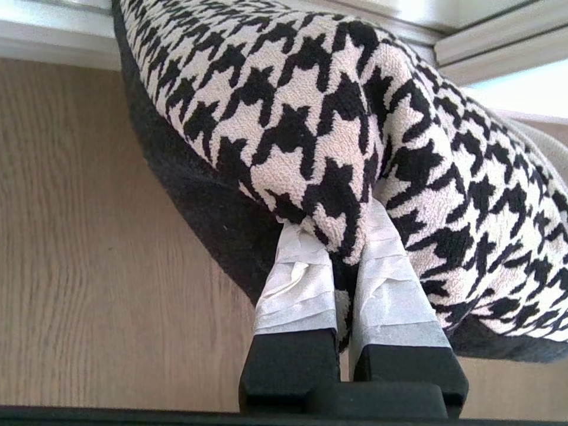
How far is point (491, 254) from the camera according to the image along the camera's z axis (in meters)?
0.150

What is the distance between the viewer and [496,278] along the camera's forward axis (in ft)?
0.525

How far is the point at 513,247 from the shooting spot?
15.8 cm

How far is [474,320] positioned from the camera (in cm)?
17.3
